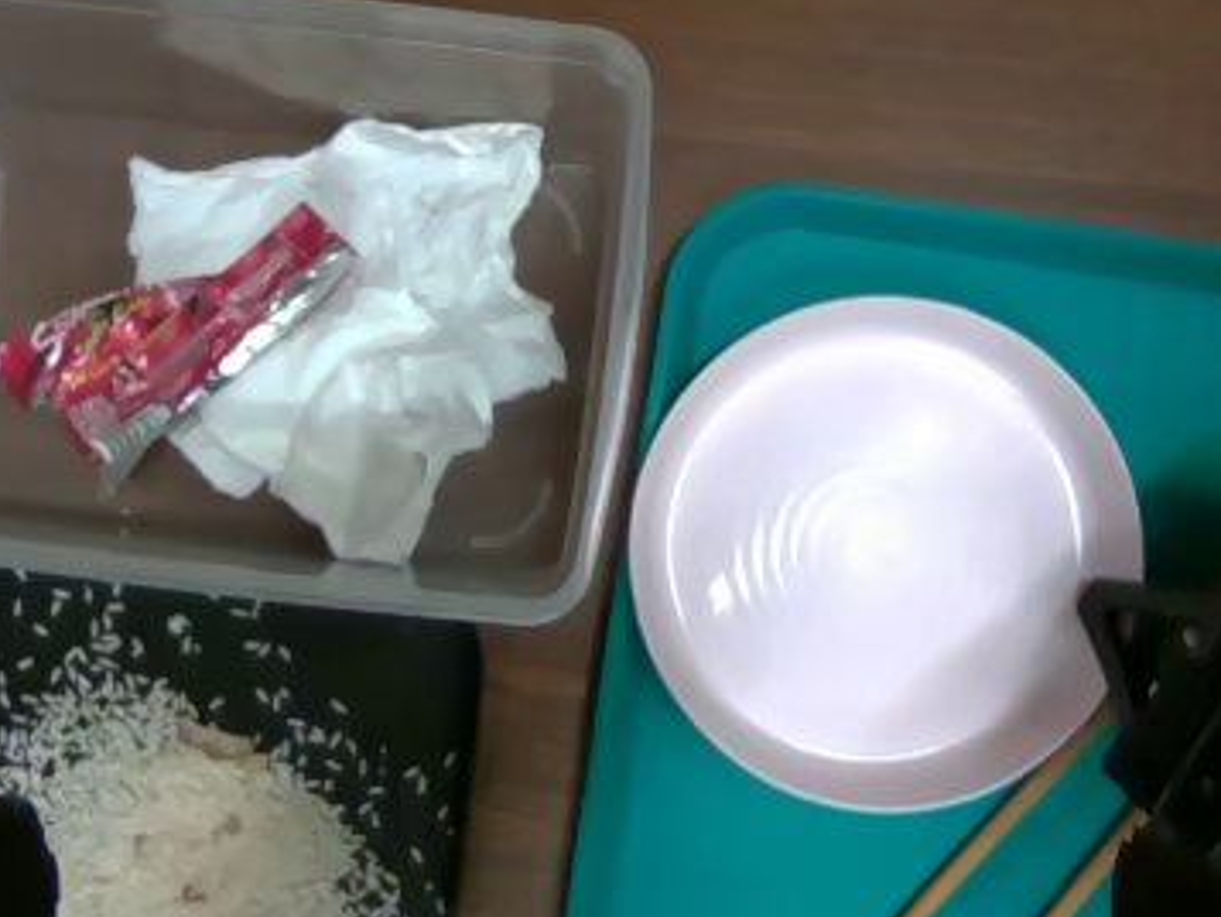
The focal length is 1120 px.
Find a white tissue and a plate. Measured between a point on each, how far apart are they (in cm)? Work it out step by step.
White tissue: at (347, 419), depth: about 41.3 cm
Plate: at (884, 504), depth: about 42.3 cm
Difference in the image plane: about 20.4 cm
Depth difference = 42.3 - 41.3 = 1.0 cm
Distance = sqrt(difference in the image plane^2 + depth difference^2) = sqrt(20.4^2 + 1.0^2) = 20.4 cm
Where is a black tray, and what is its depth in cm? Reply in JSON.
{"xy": [374, 665], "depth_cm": 42.6}
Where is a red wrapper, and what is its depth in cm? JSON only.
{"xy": [141, 350], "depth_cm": 40.4}
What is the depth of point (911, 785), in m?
0.41
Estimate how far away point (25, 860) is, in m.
0.09
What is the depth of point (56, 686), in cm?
42.9
